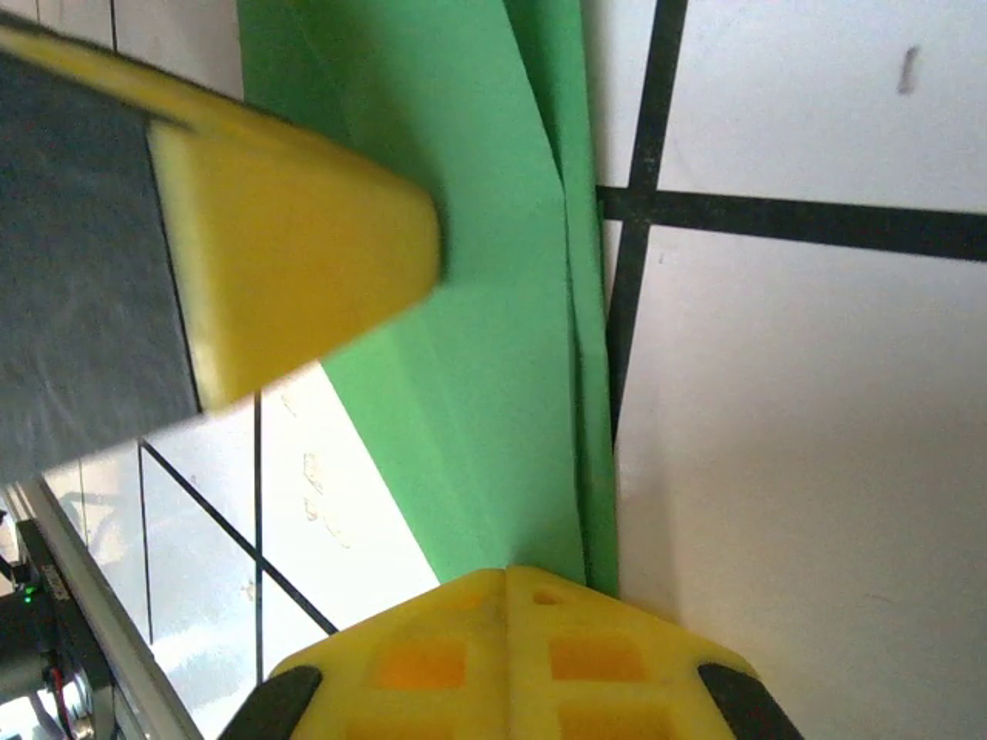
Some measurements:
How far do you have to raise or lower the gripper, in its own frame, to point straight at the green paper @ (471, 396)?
Up: 0.027 metres.
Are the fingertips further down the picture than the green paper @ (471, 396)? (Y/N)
Y.
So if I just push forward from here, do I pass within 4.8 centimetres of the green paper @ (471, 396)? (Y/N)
Y.
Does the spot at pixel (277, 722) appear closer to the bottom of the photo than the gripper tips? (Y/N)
Y.
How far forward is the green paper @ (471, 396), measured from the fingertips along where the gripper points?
About 0.016 metres.
